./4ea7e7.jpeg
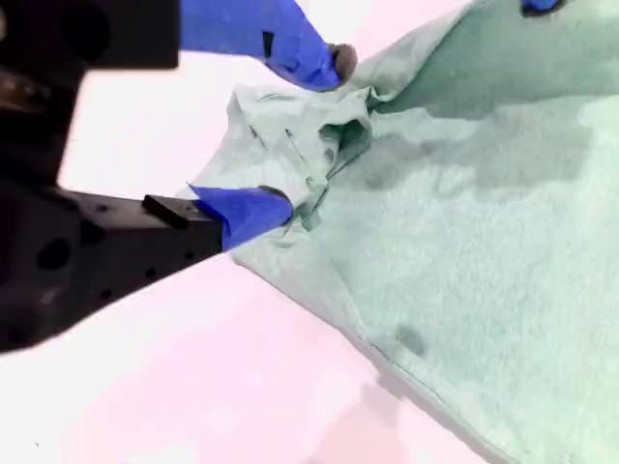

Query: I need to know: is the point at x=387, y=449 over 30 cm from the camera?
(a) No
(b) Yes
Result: a
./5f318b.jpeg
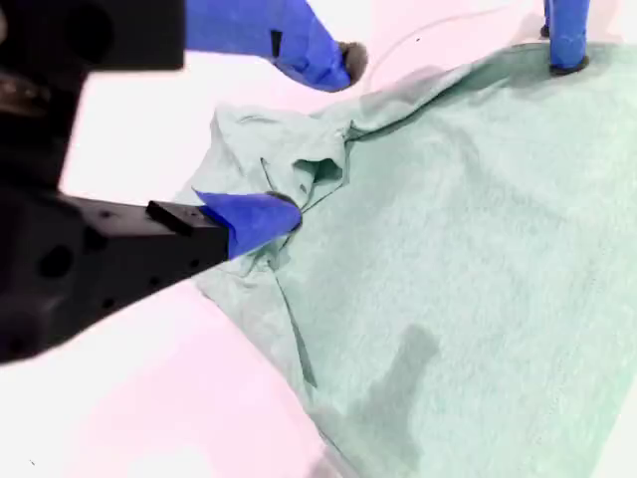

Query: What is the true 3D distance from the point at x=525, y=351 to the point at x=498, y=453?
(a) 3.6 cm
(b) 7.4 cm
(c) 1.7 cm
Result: a
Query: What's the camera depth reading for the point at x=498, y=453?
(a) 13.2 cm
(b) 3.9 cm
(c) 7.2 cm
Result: a
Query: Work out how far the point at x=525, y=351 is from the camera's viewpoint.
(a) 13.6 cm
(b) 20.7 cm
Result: a
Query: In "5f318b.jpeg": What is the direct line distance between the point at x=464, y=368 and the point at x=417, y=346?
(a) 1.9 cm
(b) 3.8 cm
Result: a
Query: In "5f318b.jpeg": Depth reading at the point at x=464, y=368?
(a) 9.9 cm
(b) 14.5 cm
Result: b
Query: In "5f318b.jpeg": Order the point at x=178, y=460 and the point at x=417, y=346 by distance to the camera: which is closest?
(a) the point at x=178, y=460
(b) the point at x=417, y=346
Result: b
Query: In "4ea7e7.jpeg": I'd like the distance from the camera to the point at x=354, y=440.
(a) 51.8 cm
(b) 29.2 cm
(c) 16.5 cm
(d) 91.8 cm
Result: c
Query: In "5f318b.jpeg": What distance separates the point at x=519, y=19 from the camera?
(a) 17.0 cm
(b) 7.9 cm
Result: a
